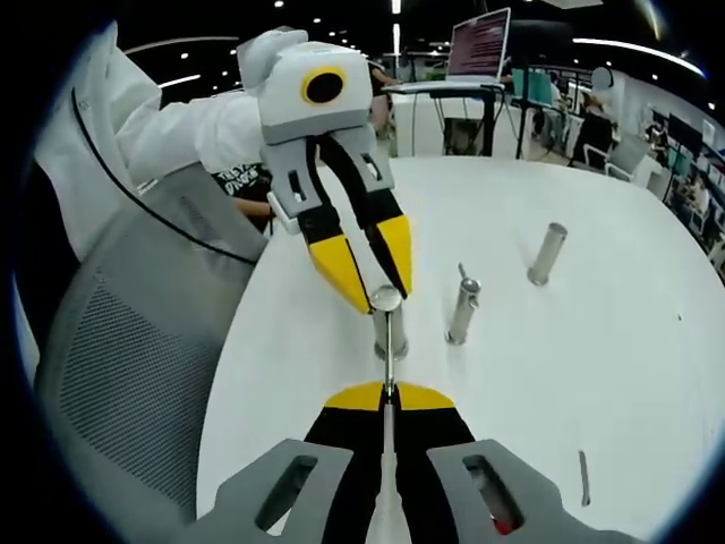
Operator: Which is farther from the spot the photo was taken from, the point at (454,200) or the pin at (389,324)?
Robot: the point at (454,200)
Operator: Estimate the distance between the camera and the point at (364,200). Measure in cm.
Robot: 14.7 centimetres
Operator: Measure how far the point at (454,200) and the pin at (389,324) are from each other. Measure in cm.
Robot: 26.6 centimetres
